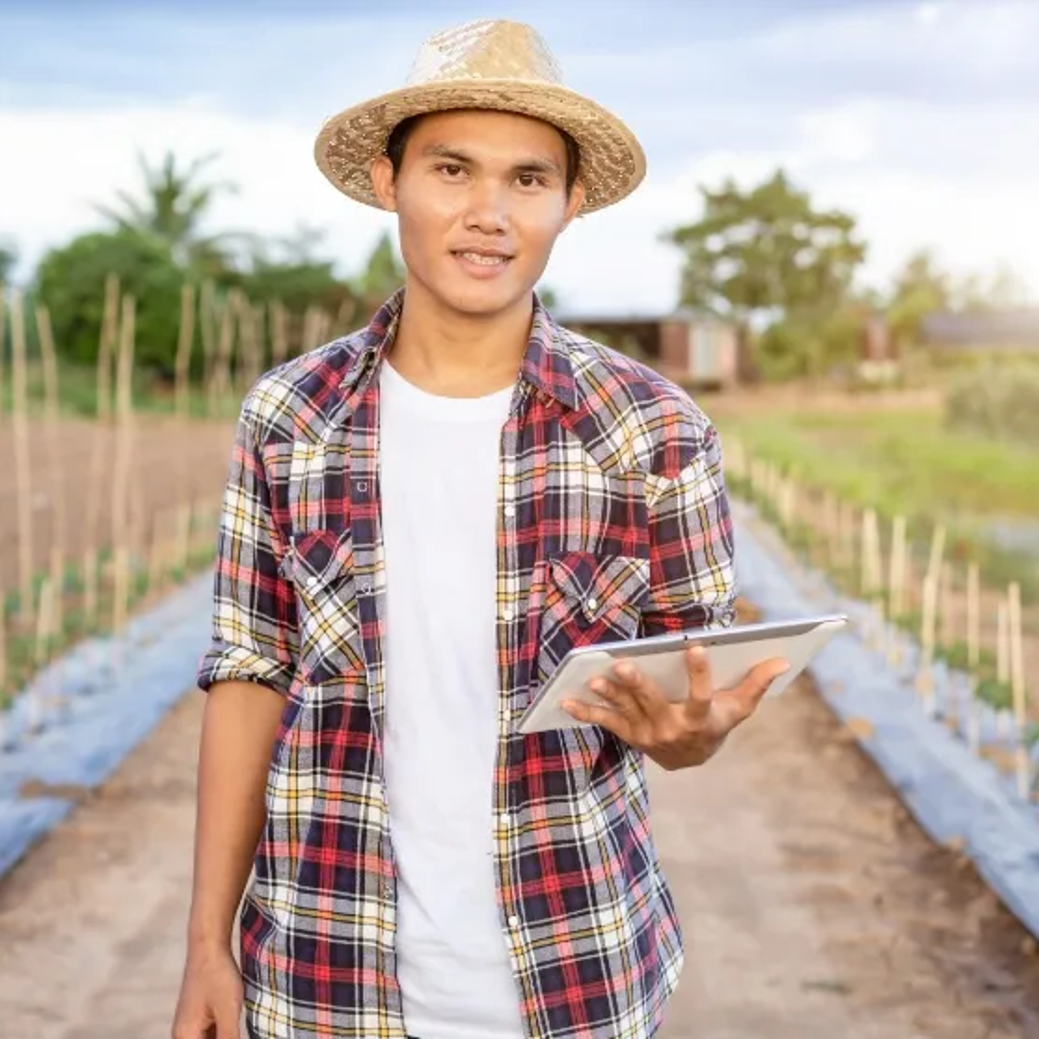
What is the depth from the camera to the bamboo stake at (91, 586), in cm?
670.7
